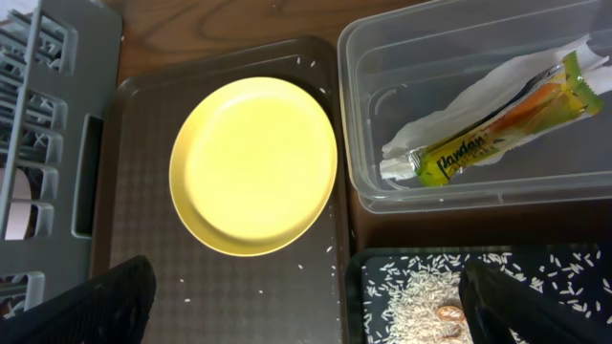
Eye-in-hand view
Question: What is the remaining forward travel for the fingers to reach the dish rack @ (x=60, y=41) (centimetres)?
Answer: 32.0cm ahead.

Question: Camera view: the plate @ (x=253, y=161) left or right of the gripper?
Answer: Left!

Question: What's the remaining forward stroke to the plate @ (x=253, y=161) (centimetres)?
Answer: Approximately 23.5cm.

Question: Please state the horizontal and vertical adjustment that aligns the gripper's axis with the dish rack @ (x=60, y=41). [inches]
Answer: Shift 11.4in left and 2.3in up.

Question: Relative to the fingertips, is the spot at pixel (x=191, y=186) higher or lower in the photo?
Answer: In the photo, the spot at pixel (x=191, y=186) appears higher than the fingertips.

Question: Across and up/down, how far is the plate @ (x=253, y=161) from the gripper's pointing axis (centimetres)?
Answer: Shift 5.4cm left and 5.8cm down.

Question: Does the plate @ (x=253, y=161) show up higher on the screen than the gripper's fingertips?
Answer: Yes.

